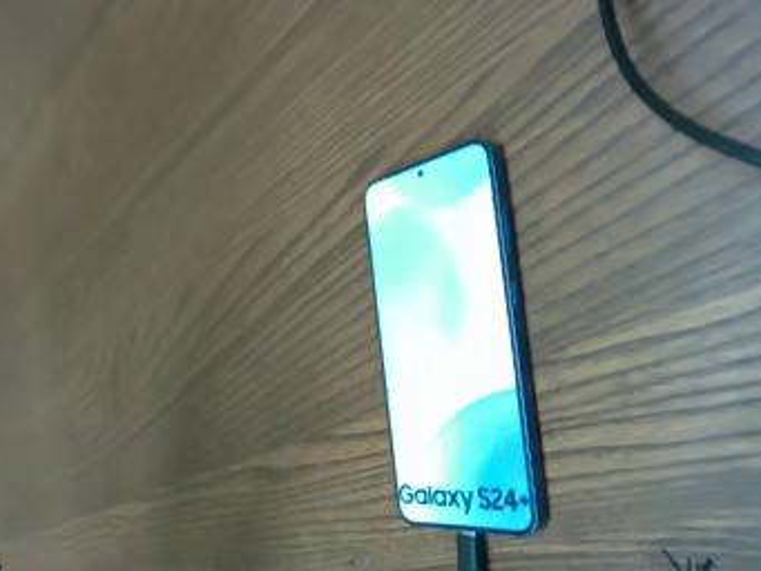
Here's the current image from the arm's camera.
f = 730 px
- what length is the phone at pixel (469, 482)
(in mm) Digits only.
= 158
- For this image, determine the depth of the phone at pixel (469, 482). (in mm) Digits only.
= 301
